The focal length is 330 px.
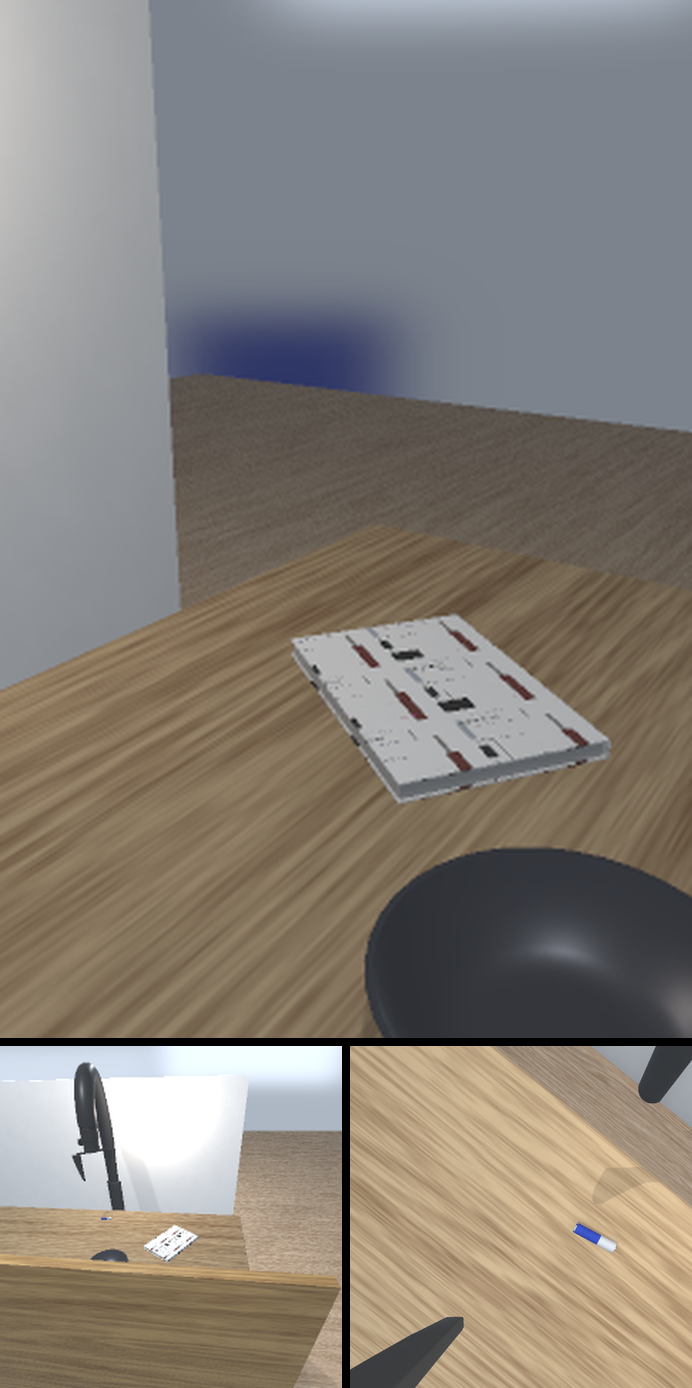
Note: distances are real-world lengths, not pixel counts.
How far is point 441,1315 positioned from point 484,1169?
16.1 cm

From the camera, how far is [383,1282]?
37.5 centimetres

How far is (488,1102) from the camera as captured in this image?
0.333m

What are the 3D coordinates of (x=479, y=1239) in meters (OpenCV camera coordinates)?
(-0.042, 0.022, 0.348)

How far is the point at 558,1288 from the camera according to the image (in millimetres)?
335

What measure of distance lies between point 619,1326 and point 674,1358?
6.4 centimetres

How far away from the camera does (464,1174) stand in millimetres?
345

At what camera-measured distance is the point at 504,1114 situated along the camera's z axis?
1.086ft

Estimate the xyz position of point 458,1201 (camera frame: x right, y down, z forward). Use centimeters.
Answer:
(-6.3, -1.6, 34.9)

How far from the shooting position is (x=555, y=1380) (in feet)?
1.128

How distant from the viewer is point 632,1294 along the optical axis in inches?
12.55

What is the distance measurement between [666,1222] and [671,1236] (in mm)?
15

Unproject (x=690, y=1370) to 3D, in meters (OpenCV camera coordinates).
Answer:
(0.170, 0.155, 0.313)

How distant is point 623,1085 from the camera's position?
973mm

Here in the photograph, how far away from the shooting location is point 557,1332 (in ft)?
1.112
